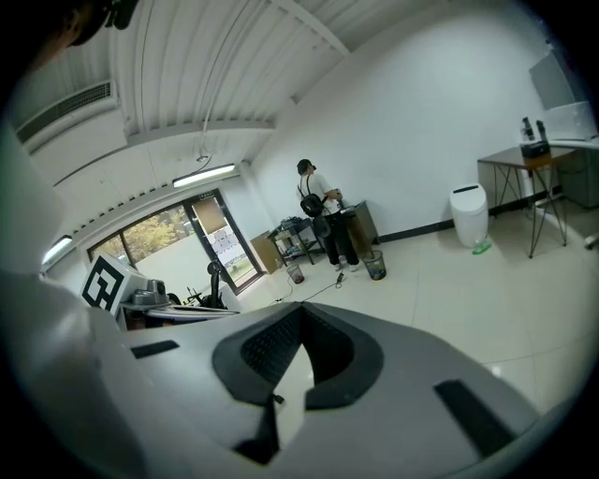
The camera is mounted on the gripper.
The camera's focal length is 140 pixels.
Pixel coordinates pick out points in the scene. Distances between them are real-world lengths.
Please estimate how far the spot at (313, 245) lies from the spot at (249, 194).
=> 225 centimeters
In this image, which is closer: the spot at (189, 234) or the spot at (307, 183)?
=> The spot at (307, 183)
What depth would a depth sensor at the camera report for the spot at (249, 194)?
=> 360 centimeters
